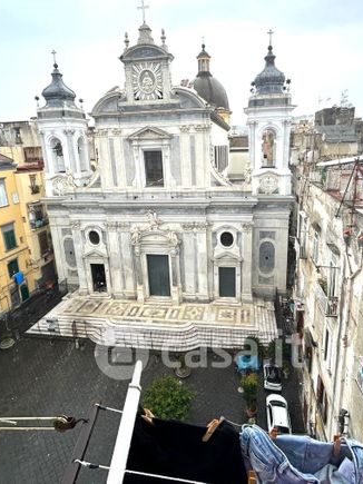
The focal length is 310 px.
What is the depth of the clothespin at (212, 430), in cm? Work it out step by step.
Endpoints: (221, 417), (202, 441)
Physical span ≈ 29.7 cm
Apparent span = √((221 − 202)² + (441 − 417)²) = 31 px
Distance = focal length × physical span ÷ apparent span = 310 × 29.7 ÷ 31 = 297.0 cm
